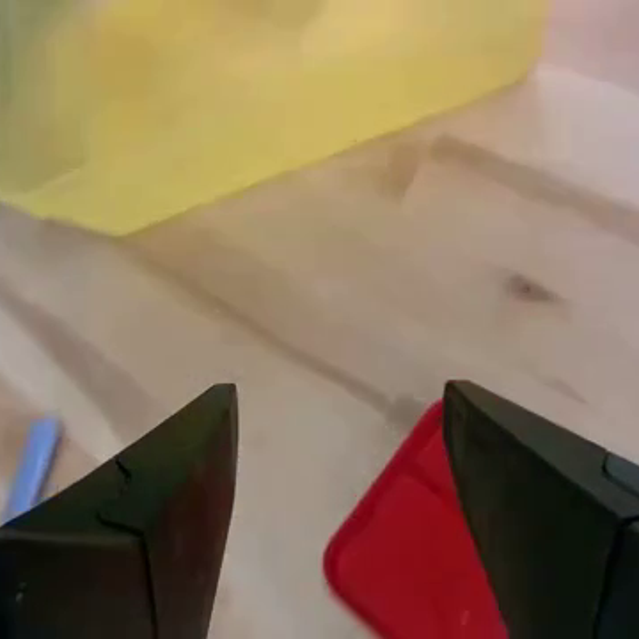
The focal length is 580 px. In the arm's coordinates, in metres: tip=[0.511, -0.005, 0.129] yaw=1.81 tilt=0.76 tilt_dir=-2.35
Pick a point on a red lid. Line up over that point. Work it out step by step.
Red lid: pixel (416, 535)
Where the gripper would land: (424, 432)
Offset right in the image ≈ -0.003 m
Offset up in the image ≈ -0.025 m
Image right, in the arm's axes = (cos(yaw), sin(yaw)) = (cos(1.81), sin(1.81)) = (-0.237, 0.972)
Image up, in the arm's axes = (-sin(yaw), cos(yaw)) = (-0.972, -0.237)
Move = offset right · image right + offset up · image up = -0.003 · (-0.237, 0.972) + (-0.025) · (-0.972, -0.237) = (0.025, 0.003) m
New position = tip + move = (0.511, -0.005) + (0.025, 0.003) = (0.536, -0.002) m
Length of the move = √(0.025² + 0.003²) = 0.025 m
Already lined up (within 0.02 m)? 0.025 ≥ 0.02, so no
